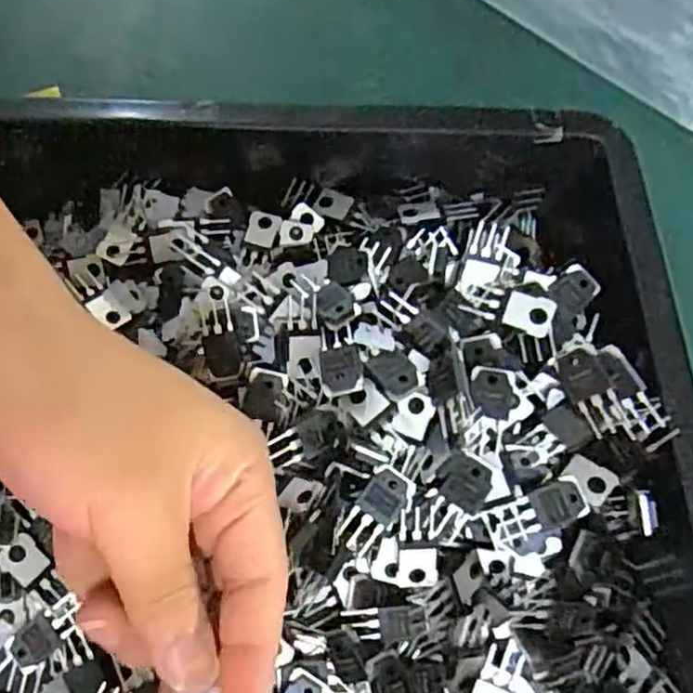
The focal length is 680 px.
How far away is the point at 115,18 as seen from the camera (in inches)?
15.69

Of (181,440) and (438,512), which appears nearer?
(181,440)

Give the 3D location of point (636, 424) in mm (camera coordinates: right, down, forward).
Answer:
(103, 29, 277)

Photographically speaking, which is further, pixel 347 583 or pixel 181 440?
pixel 347 583

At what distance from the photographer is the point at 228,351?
28.4cm

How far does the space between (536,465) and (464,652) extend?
79mm

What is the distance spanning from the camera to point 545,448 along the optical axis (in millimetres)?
283

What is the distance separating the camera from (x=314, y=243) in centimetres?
32.3

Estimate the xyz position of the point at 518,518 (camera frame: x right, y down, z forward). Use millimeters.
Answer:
(61, 65, 274)

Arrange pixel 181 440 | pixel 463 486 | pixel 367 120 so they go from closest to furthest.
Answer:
pixel 181 440
pixel 463 486
pixel 367 120

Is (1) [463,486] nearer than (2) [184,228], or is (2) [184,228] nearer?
(1) [463,486]

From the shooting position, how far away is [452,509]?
27.1 cm

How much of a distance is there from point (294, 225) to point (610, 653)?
0.721 feet

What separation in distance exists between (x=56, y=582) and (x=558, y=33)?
0.418 meters

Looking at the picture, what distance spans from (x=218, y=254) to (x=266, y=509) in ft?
0.483

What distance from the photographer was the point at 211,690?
19.2 centimetres

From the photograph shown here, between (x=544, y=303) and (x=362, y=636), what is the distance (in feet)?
0.487

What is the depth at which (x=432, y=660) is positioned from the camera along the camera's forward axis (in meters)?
0.280

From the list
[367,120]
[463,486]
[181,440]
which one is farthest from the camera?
[367,120]

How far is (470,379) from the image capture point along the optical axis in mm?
275

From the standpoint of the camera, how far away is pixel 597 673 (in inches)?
11.27

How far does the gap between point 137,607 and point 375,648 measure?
0.395ft

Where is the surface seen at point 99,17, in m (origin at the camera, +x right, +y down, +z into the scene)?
(-0.153, -0.203, 0.400)
